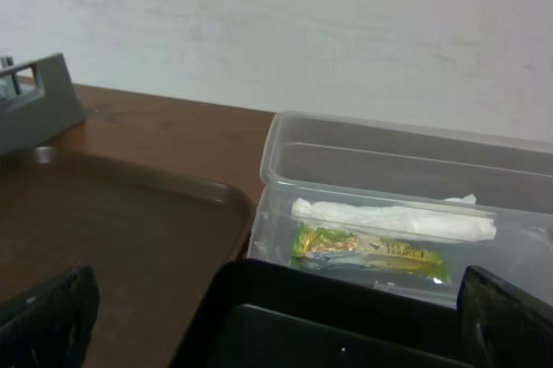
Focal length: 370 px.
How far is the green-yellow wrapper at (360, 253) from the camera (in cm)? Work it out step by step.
Real size ≈ 13.3 cm
Edge pixels: (294, 243), (446, 268)
Apparent size = √((446 − 294)² + (268 − 243)²) = 154 px
Distance from the camera = focal length × real size ÷ apparent size = 370 × 13.3 ÷ 154 = 32.0 cm
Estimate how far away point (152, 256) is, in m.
0.317
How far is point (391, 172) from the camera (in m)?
0.379
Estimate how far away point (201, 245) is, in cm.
33.4
